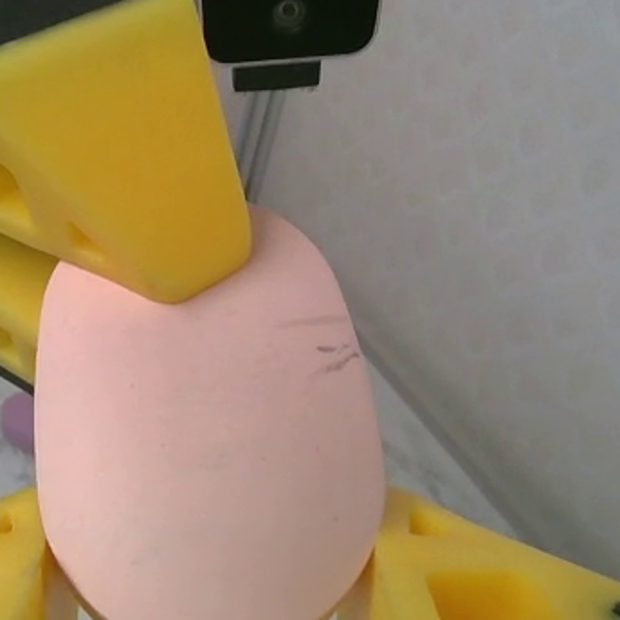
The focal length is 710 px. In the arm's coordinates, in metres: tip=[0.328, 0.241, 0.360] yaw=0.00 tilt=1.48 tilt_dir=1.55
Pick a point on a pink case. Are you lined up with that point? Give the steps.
Pink case: pixel (204, 411)
Going straight down, the gripper lands at: (214, 518)
Error right in the image ≈ -0.005 m
Error up in the image ≈ 0.000 m
Image right, in the arm's axes = (cos(yaw), sin(yaw)) = (cos(0.00), sin(0.00)) = (1.000, 0.000)
Image up, in the arm's axes = (-sin(yaw), cos(yaw)) = (0.000, 1.000)
Move = error right · image right + error up · image up = -0.005 · (1.000, 0.000) + 0.000 · (0.000, 1.000) = (-0.005, 0.000) m
New position = tip + move = (0.328, 0.241) + (-0.005, 0.000) = (0.323, 0.241) m
Length of the move = √((-0.005)² + 0.000²) = 0.005 m
Lined up (within 0.02 m)? 0.005 < 0.02, so yes
